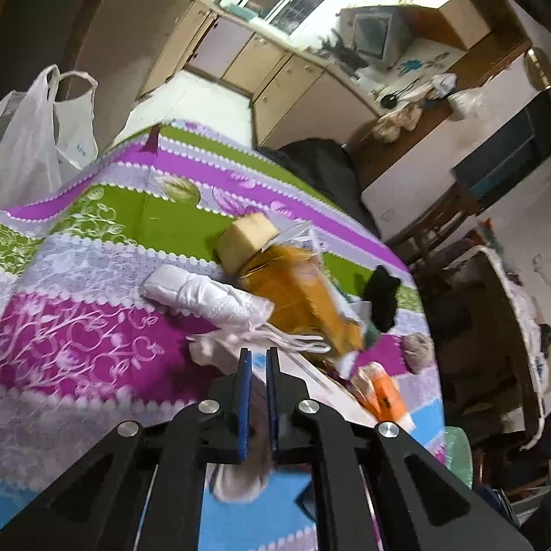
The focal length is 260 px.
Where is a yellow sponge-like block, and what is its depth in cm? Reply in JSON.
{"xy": [250, 232], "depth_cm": 20.5}
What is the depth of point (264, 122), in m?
1.58
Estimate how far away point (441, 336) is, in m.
1.30
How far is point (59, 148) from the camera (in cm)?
35.0
